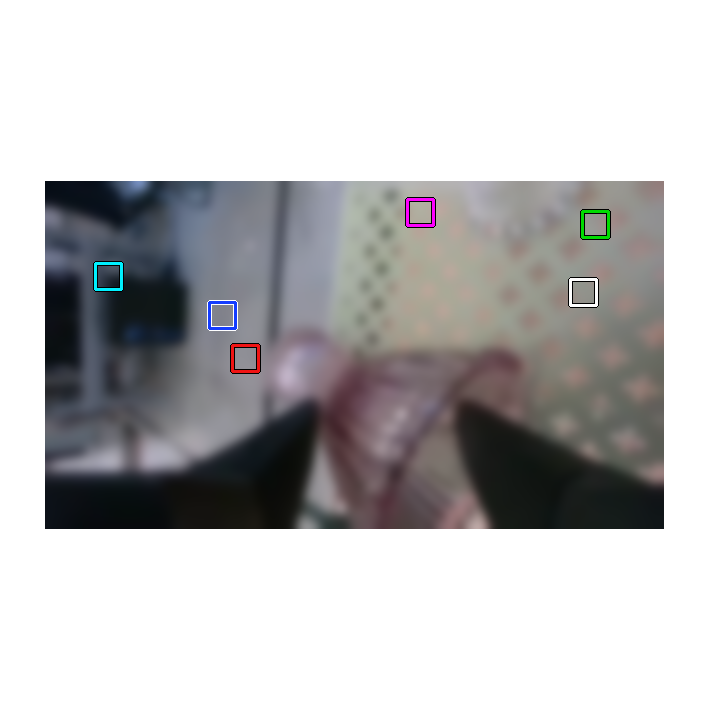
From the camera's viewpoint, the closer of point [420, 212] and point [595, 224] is point [595, 224].
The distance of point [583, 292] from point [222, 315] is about 2.1 meters.
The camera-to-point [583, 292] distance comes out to 0.1 meters.
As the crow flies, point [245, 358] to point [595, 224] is 1.9 meters.
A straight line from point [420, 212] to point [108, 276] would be 2.5 meters long.
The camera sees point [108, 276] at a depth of 2.0 meters.
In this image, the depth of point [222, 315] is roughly 2.0 meters.
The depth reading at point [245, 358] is 1.8 meters.
